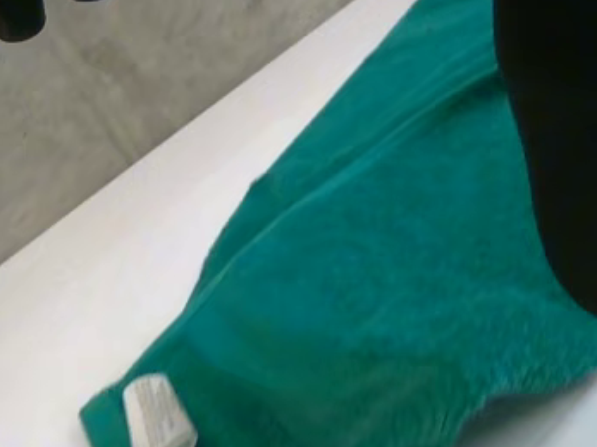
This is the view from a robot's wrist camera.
> What's the depth to the point at x=147, y=332 (cm)? Reply in plain English.
About 37.1 cm.
> Which is farther out, the point at x=176, y=282 or the point at x=88, y=86? Reply in plain English.
The point at x=88, y=86 is the more distant one.
> What's the distance to the point at x=222, y=57 from the camera position (cm)? Reply in plain English.
That's 73.1 cm.
